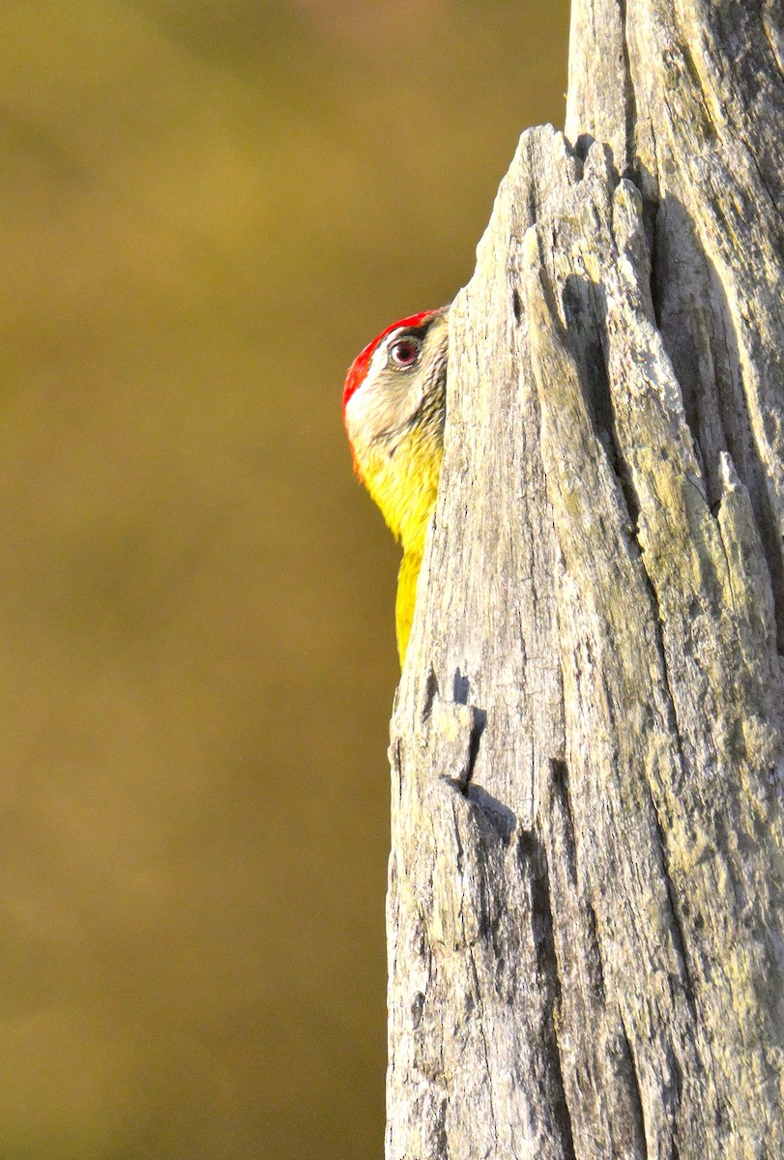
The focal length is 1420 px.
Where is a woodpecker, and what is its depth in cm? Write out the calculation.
Position in the image: (399, 435)
Opposite edges: (402, 320), (402, 661)
Apparent span = 661 − 320 = 341 px
Actual span ≈ 8.5 cm
Depth = focal length × actual span ÷ apparent span = 1420 × 8.5 ÷ 341 = 35.4 cm
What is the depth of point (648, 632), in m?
0.282
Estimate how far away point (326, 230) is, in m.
0.433
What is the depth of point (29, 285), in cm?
40.9
